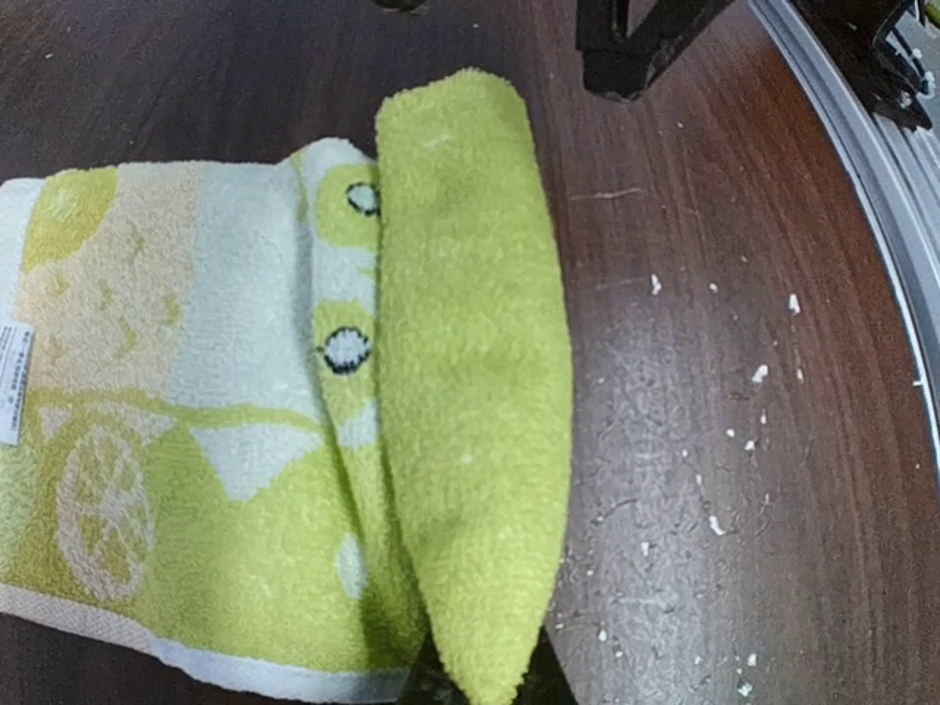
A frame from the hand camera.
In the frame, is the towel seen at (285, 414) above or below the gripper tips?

above

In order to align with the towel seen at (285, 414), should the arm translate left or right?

left

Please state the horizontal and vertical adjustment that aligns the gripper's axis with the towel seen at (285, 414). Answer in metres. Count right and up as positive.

(-0.039, 0.041)

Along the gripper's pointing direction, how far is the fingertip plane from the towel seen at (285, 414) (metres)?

0.015

